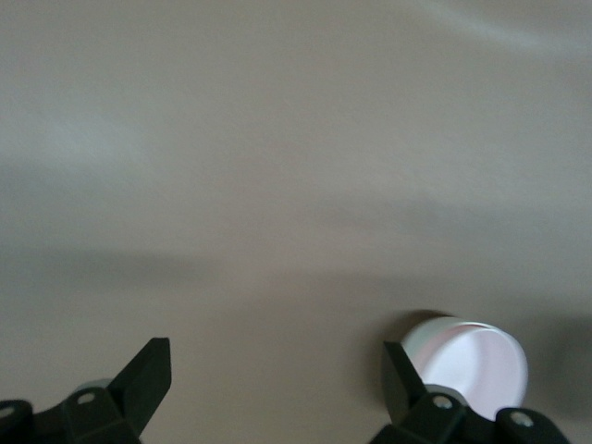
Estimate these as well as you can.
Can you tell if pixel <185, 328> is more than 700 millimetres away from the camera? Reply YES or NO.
NO.
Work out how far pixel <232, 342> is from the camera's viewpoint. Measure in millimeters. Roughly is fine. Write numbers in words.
Three hundred fifty-three millimetres.
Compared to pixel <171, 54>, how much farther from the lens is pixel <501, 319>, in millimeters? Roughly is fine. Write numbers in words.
Sixty-five millimetres.
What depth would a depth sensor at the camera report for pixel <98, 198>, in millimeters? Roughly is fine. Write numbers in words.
Three hundred twenty-five millimetres.
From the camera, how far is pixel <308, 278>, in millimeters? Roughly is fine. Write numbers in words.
Three hundred fifty-four millimetres.
